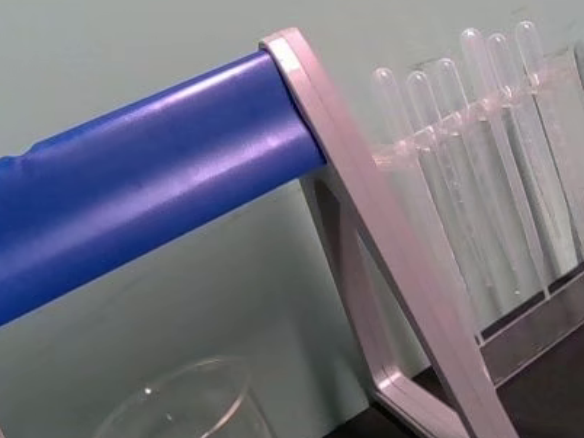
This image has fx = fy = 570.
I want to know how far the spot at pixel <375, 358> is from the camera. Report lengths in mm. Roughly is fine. 455
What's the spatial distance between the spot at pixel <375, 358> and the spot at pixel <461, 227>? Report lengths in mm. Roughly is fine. 138
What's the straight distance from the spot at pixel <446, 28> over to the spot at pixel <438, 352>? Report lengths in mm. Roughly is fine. 311
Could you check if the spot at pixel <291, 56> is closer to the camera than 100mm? No.
